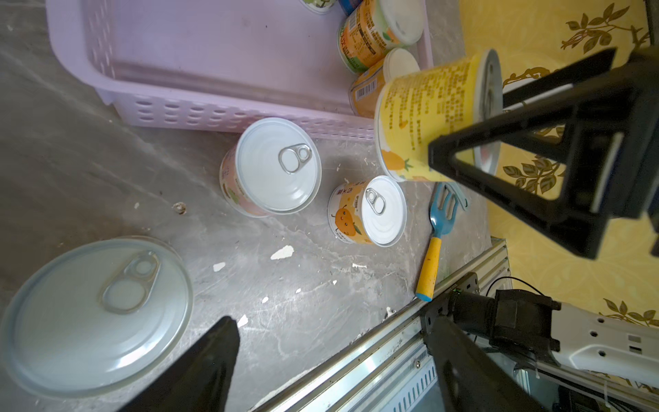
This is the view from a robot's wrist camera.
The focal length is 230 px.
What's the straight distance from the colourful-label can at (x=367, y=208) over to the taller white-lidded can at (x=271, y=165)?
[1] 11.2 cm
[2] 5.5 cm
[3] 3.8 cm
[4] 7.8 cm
[1]
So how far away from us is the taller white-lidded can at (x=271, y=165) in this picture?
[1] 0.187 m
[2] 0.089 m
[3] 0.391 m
[1]
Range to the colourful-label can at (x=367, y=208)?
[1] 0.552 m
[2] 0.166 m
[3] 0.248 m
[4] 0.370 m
[3]
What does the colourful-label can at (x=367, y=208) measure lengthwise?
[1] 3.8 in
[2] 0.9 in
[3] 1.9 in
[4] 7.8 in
[1]
